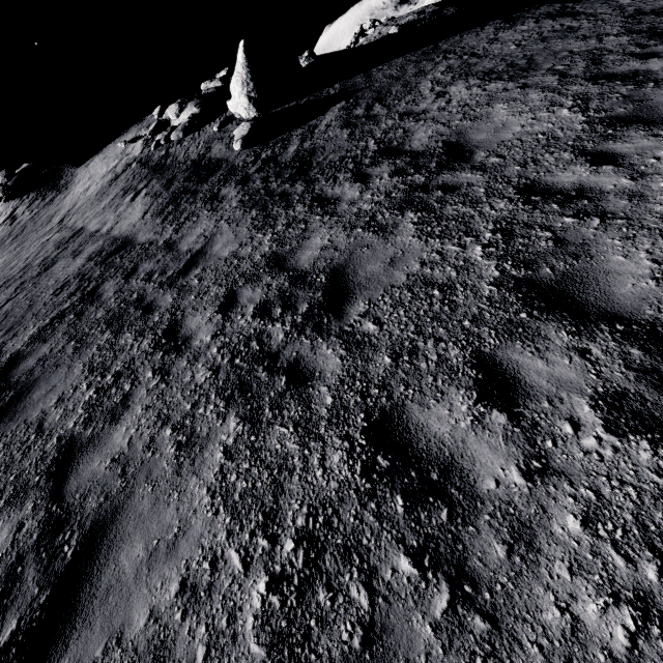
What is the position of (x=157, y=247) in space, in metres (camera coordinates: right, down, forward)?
(-4.54, -2.21, 8.67)

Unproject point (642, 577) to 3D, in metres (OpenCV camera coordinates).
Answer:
(1.66, 1.31, 1.77)

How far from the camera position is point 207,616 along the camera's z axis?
7.75ft

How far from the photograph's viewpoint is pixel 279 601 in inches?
89.7

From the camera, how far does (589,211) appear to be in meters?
3.94

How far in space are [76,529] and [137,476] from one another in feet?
2.26

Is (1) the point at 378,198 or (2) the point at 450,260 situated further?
(1) the point at 378,198

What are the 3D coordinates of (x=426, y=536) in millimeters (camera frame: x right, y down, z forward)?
(643, 1387, 2248)

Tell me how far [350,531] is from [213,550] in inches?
45.6

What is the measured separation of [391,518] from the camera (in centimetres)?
240

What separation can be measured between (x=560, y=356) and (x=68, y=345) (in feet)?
25.8

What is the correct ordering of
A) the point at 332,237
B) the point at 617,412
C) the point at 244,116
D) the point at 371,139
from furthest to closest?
the point at 244,116, the point at 371,139, the point at 332,237, the point at 617,412

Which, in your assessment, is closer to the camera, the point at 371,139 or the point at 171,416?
the point at 171,416

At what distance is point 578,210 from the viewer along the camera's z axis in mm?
4020

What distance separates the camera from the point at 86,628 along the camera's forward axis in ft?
8.53

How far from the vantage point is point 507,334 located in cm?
315

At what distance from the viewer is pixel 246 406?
3.67m

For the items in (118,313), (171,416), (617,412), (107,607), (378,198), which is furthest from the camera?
(118,313)

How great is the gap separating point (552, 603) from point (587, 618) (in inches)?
6.1

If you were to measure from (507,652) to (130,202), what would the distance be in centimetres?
1485

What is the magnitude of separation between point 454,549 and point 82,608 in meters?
3.02

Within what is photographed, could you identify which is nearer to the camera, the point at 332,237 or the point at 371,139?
the point at 332,237

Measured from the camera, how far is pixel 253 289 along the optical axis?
17.9 feet
